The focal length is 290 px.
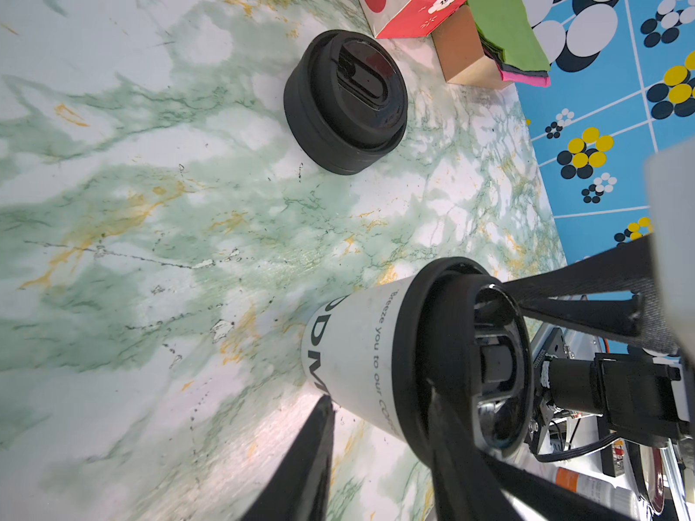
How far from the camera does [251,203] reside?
7.68 inches

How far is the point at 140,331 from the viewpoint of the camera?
15.6 centimetres

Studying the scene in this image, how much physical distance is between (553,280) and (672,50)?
0.632 meters

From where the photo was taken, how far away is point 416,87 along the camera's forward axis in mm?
323

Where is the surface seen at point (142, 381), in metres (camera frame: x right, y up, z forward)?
(-0.096, -0.053, 0.155)

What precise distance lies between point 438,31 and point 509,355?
39.3 centimetres

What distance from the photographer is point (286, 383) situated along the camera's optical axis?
194mm

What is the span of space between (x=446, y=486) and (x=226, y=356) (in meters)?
0.138

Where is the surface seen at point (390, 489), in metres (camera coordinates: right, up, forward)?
(0.035, -0.161, 0.230)

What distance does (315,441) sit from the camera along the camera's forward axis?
0.075m

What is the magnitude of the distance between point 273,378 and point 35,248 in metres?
0.123

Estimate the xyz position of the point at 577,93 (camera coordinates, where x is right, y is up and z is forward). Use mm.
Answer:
(455, 309, 510)

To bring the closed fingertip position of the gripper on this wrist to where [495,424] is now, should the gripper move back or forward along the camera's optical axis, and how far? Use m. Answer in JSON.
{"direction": "forward", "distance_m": 0.021}

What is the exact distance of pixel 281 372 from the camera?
19.3cm

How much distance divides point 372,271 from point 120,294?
6.29 inches

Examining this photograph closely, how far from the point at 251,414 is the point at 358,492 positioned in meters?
0.098

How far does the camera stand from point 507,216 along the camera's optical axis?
0.419m

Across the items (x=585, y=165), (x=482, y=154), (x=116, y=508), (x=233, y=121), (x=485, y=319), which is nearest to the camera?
(x=485, y=319)

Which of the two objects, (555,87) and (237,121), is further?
(555,87)

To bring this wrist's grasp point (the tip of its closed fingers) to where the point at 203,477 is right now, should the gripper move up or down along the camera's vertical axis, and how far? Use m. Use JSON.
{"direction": "down", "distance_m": 0.057}

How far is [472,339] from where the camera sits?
0.344 feet

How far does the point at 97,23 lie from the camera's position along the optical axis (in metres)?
0.160

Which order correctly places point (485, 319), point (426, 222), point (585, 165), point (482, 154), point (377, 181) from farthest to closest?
point (585, 165) > point (482, 154) > point (426, 222) > point (377, 181) > point (485, 319)

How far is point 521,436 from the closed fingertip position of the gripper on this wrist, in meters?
0.073

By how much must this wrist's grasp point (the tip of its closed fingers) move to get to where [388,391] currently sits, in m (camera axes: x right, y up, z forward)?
(0.007, -0.004, 0.022)

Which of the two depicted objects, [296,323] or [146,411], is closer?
[146,411]
